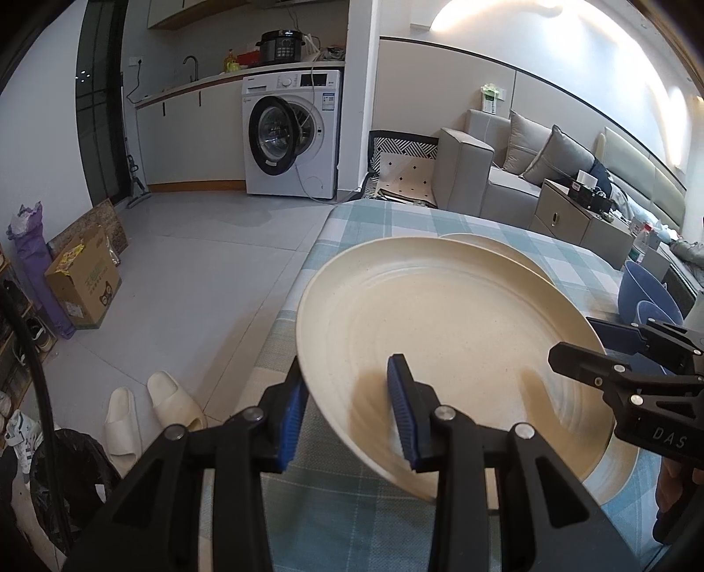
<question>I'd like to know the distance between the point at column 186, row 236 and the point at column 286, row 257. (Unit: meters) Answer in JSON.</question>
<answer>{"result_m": 0.645}</answer>
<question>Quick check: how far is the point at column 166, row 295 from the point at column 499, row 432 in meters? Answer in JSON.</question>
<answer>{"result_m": 1.163}</answer>
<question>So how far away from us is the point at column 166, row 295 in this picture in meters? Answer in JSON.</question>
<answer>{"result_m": 0.917}</answer>
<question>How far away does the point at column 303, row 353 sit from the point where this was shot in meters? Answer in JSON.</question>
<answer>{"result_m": 0.108}</answer>
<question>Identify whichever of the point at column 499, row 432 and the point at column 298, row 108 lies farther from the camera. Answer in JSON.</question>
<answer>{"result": "point at column 298, row 108"}</answer>
